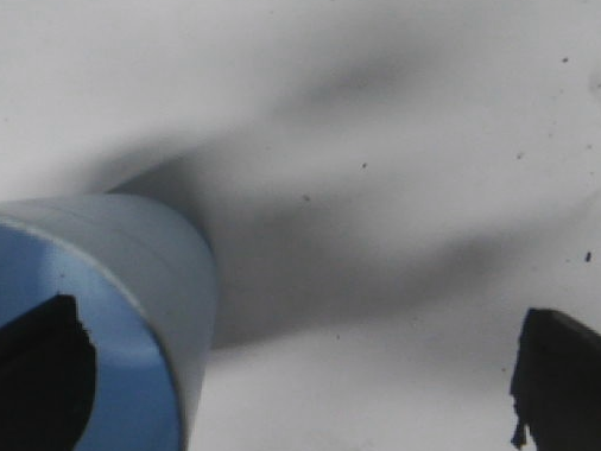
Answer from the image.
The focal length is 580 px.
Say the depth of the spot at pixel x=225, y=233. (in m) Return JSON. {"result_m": 0.179}
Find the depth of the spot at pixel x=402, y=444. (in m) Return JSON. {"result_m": 0.190}
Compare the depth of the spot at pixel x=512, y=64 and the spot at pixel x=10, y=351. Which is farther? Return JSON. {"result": "spot at pixel x=512, y=64"}
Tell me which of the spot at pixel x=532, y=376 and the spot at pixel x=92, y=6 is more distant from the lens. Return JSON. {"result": "spot at pixel x=92, y=6"}
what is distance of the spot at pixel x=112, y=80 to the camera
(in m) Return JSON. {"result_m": 0.172}
